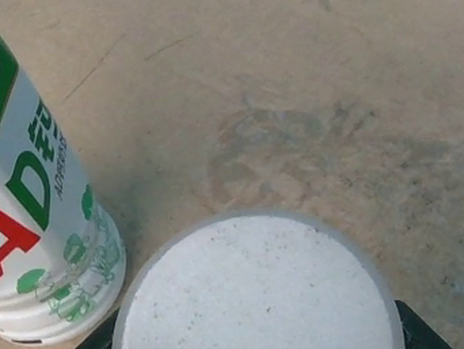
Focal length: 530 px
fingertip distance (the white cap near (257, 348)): 2.7 centimetres
